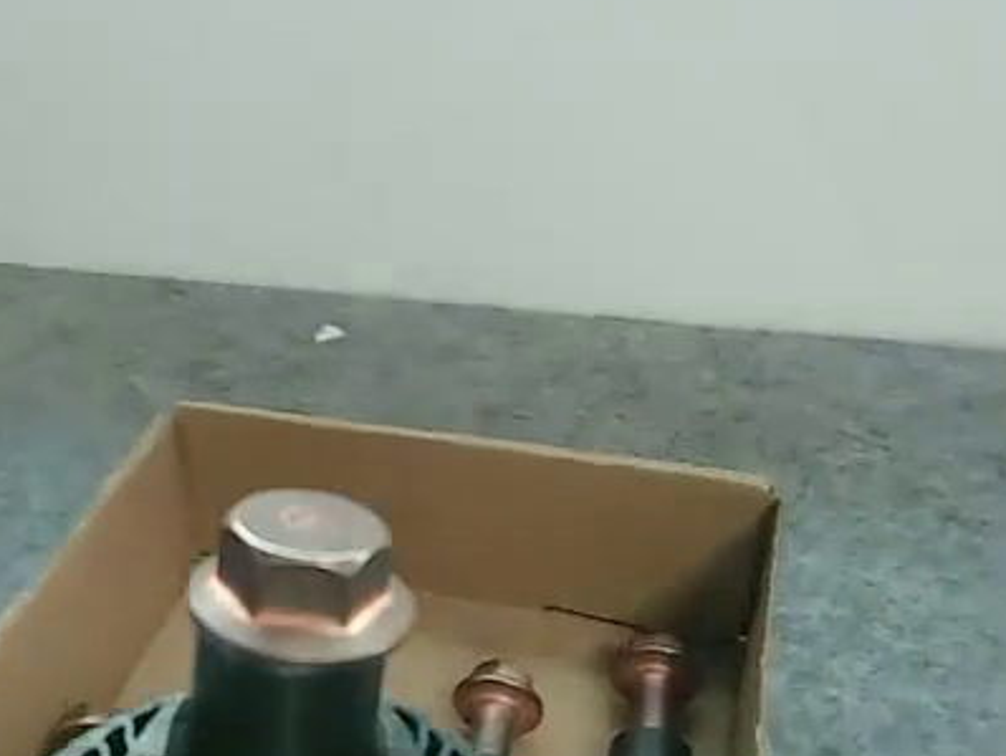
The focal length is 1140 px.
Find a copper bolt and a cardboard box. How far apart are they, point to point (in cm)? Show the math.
Copper bolt: at (499, 706), depth ≈ 26.2 cm
Cardboard box: at (539, 554), depth ≈ 29.2 cm
Offset in the image plane ≈ 3.7 cm
Depth offset = 29.2 - 26.2 = 3.0 cm
Distance = sqrt(offset in the image plane^2 + depth offset^2) = sqrt(3.7^2 + 3.0^2) = 4.8 cm
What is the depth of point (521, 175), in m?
0.40
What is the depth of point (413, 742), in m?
0.12
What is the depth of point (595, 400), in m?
0.38
